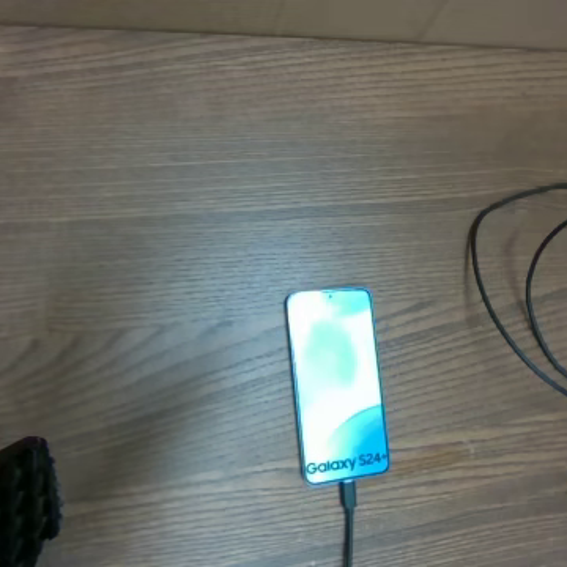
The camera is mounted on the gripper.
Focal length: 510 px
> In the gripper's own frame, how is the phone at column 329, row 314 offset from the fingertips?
Right: 2.4 centimeters, down: 14.3 centimeters and forward: 31.0 centimeters.
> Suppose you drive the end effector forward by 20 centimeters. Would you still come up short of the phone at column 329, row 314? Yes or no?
Yes.
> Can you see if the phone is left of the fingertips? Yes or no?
No.
